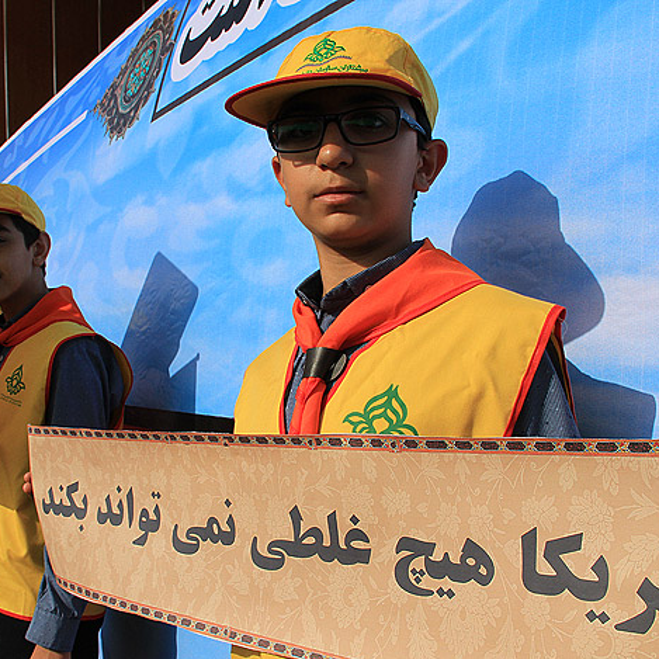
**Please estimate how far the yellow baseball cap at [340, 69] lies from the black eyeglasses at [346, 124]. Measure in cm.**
About 6.1 cm.

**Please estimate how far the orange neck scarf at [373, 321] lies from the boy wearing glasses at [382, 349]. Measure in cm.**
About 3.9 cm.

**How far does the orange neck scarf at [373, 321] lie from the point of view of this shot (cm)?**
Approximately 100.0 cm.

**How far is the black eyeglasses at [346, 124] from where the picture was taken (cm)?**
Roughly 103.2 cm from the viewpoint.

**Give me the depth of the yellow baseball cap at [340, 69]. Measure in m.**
About 0.990 m from the camera.

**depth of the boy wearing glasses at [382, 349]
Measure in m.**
0.975 m.

